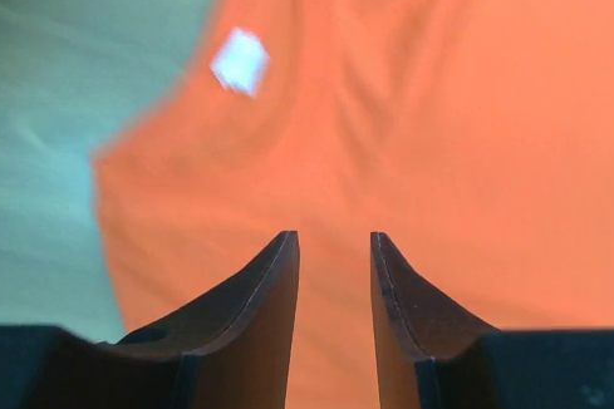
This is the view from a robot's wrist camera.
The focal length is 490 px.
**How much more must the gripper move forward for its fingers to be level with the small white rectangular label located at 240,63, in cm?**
Roughly 15.1cm.

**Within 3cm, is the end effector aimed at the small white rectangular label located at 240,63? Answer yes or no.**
No

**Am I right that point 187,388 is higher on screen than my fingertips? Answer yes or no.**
No.

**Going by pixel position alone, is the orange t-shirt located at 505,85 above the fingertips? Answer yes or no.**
Yes.

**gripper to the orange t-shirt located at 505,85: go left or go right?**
Right.

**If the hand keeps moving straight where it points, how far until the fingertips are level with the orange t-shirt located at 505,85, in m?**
0.172m forward.

